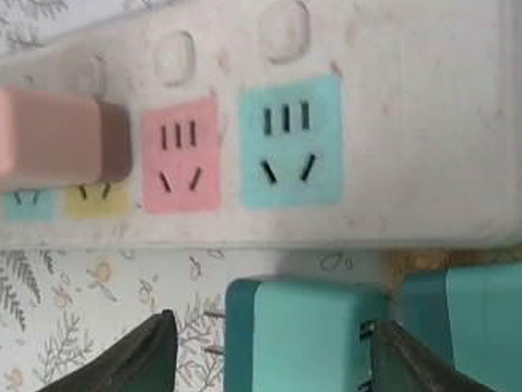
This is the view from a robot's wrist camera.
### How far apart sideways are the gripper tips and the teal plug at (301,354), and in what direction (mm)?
8 mm right.

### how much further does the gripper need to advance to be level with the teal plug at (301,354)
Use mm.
13 mm.

